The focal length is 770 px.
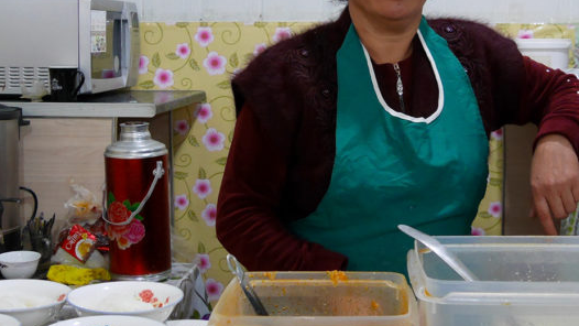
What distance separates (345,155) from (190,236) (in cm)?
152

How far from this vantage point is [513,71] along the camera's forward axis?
1572 millimetres

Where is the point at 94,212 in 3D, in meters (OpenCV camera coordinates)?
(-0.55, 0.14, 2.19)

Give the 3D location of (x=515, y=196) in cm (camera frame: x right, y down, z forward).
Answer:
(63, 9, 217)

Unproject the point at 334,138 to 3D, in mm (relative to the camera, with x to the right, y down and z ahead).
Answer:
(82, -46, 1421)

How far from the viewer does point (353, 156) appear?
1.42 metres

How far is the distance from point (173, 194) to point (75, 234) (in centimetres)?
77

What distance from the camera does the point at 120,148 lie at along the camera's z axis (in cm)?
200

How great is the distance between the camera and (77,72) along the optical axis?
2251 mm

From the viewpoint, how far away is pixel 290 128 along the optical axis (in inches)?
55.4

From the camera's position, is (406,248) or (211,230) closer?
(406,248)

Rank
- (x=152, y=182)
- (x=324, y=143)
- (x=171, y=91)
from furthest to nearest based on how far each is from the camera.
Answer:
(x=171, y=91), (x=152, y=182), (x=324, y=143)

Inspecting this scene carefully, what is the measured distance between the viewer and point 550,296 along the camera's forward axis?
0.68 metres

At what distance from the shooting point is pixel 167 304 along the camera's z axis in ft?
4.00

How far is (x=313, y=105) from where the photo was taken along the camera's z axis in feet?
4.64

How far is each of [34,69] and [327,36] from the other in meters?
1.15

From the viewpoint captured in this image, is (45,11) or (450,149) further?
(45,11)

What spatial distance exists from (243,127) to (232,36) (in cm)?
140

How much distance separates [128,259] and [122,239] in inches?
2.2

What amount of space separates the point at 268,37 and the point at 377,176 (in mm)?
1425

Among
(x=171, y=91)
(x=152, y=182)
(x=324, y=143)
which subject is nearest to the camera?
(x=324, y=143)

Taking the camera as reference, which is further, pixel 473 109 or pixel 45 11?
pixel 45 11

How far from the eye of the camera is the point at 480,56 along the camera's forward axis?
60.9 inches
